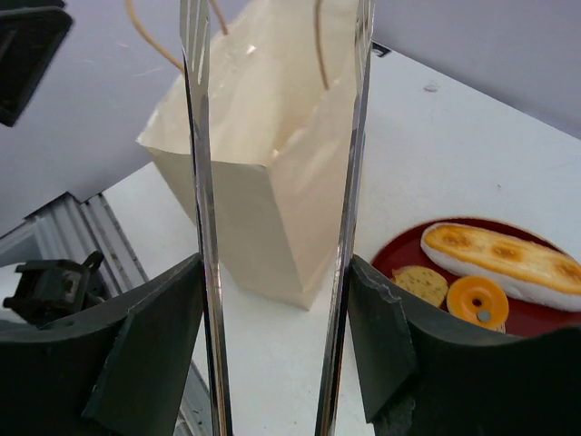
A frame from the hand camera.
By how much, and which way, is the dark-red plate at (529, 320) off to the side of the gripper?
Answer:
Right: 308 millimeters
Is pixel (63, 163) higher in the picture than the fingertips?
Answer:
Yes
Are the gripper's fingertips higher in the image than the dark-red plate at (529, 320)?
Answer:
Yes
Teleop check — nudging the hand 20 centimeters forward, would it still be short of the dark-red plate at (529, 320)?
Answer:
No
